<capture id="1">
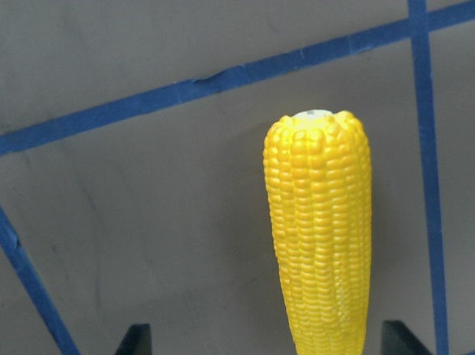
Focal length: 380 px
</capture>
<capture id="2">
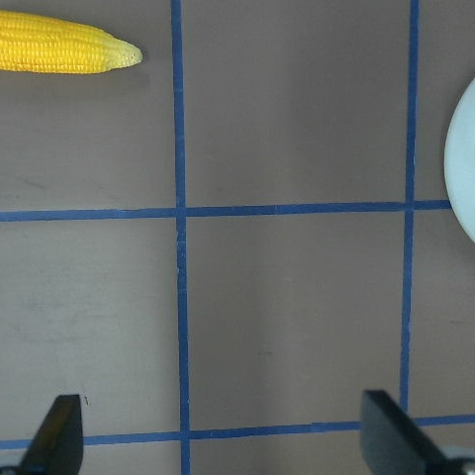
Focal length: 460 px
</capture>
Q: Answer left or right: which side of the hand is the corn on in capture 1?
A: Right
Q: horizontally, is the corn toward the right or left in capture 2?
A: Left
